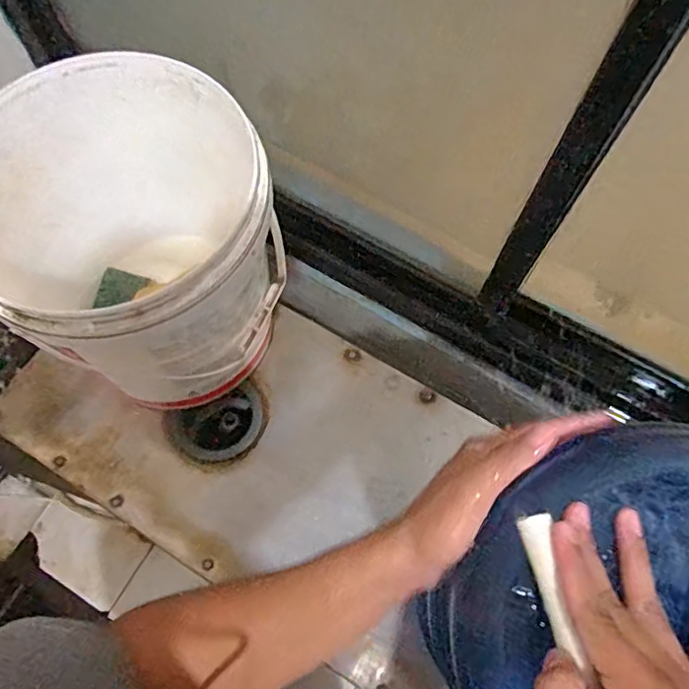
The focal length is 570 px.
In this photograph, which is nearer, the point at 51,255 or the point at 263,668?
the point at 263,668

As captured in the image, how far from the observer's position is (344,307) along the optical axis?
0.88 metres

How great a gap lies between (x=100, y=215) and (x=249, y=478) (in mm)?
384

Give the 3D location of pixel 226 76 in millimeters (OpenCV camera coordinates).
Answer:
(-134, -298, 654)

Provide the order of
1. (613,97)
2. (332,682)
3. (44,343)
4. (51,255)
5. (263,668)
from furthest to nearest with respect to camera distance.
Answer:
(332,682), (51,255), (44,343), (613,97), (263,668)

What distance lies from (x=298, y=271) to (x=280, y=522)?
37.0cm

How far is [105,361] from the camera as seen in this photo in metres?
0.55

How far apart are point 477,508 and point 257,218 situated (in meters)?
0.33

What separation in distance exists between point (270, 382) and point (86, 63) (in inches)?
16.49

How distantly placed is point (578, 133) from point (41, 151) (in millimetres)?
518

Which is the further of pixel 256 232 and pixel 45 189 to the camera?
pixel 45 189

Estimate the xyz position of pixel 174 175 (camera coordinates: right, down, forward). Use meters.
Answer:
(-0.223, -0.218, 0.750)

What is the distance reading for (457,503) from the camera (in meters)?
0.35

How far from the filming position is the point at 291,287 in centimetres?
86.8

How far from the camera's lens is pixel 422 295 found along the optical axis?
0.82 m

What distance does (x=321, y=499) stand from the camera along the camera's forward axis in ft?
2.35

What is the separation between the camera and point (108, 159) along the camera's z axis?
0.67 metres

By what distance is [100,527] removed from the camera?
4.428 ft

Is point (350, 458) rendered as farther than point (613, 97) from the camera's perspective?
Yes

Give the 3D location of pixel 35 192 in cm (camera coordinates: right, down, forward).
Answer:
(-33.9, -16.5, 62.0)

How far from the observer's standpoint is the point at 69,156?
2.052ft

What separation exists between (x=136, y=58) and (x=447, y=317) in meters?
0.50

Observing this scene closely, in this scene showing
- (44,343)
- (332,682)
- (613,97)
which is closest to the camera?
(613,97)
